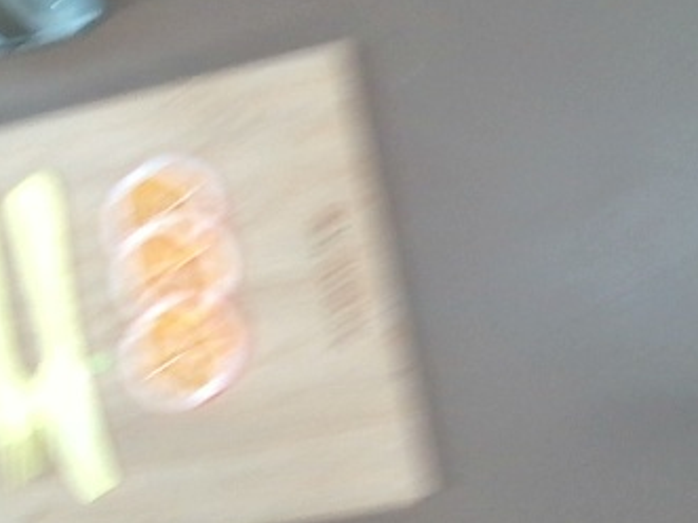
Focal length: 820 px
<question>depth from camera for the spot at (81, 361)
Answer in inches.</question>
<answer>16.8 in or so.</answer>
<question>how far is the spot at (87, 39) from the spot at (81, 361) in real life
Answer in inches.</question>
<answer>About 7.3 in apart.</answer>
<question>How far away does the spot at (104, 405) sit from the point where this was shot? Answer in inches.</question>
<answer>Somewhere near 16.8 in.</answer>
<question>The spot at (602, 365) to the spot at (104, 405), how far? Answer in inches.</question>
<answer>10.3 in</answer>
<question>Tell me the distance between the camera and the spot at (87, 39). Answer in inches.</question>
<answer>18.4 in, roughly.</answer>
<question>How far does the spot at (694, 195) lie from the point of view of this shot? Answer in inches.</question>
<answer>The camera is 16.9 in from the spot at (694, 195).</answer>
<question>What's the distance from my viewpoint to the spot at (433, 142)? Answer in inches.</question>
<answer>Close to 17.5 in.</answer>
